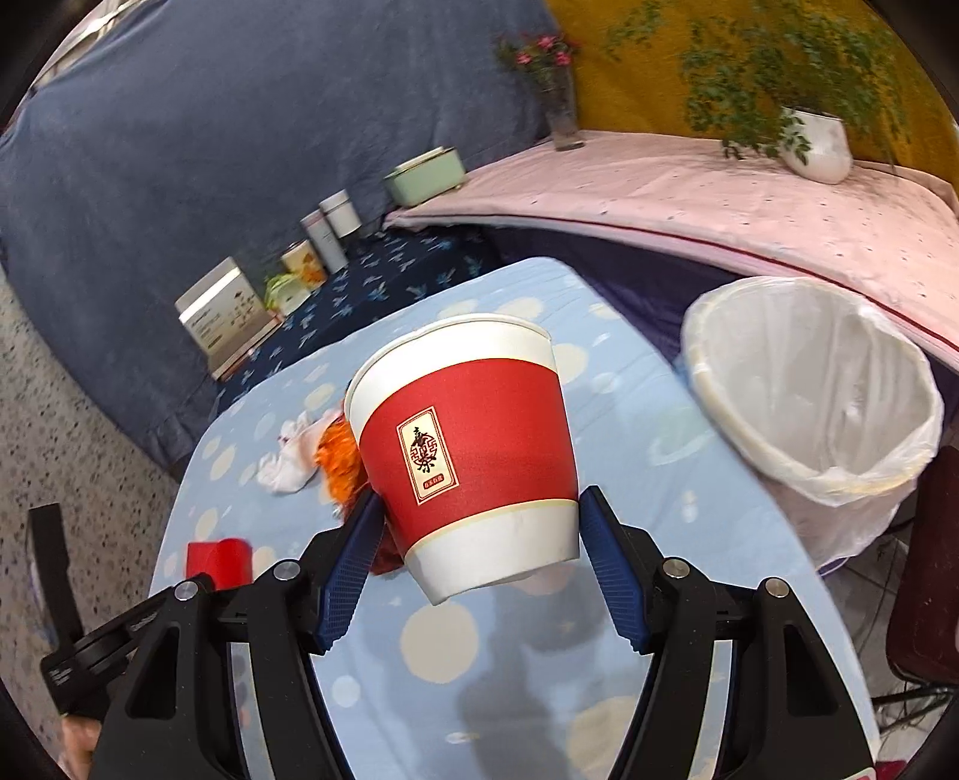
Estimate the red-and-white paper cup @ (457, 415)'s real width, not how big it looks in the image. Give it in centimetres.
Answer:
It measures about 6.9 cm.
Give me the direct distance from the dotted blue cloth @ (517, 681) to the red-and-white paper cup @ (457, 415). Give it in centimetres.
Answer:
15.8 cm
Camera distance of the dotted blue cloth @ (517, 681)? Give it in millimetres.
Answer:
It's roughly 160 mm from the lens.
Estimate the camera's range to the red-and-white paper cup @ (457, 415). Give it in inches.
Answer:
That's 4.3 in.
